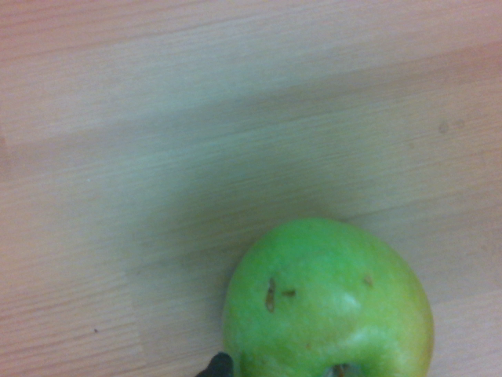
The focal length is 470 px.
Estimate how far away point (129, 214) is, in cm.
16.9
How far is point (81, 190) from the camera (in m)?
0.168
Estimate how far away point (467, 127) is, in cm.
17.4
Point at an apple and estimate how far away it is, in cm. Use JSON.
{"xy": [323, 301], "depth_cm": 12.4}
